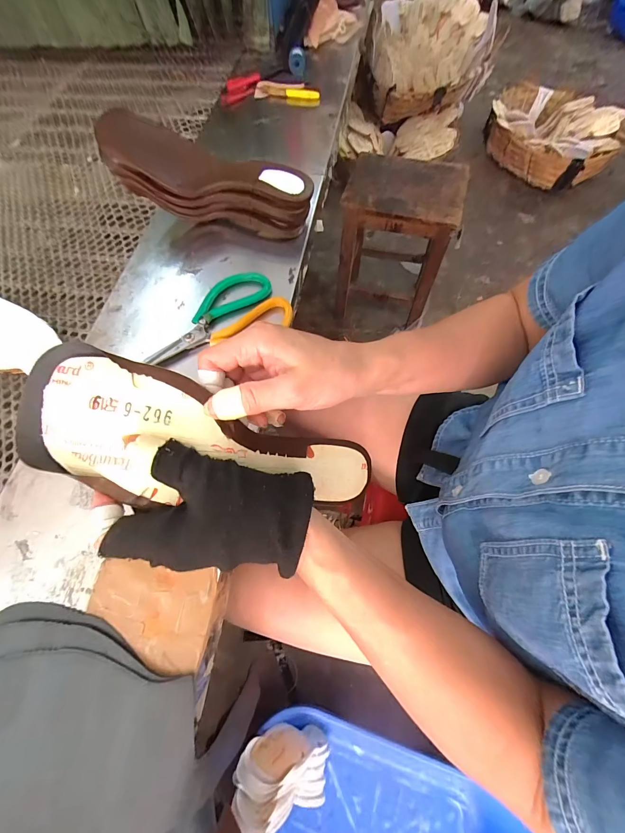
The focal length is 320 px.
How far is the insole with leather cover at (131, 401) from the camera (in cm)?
22.9
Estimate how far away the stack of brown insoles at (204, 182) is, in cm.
41.8
